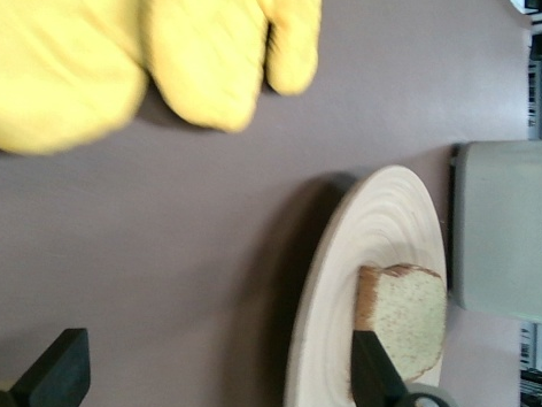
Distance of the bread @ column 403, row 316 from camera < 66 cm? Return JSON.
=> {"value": true}
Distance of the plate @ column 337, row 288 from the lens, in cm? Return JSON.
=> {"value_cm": 33.6}
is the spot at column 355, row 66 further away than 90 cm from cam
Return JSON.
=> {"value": false}
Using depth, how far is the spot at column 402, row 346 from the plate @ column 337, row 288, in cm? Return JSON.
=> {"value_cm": 12.0}
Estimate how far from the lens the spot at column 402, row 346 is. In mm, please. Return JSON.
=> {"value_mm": 408}
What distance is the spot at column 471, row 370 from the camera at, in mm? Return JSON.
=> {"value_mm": 795}
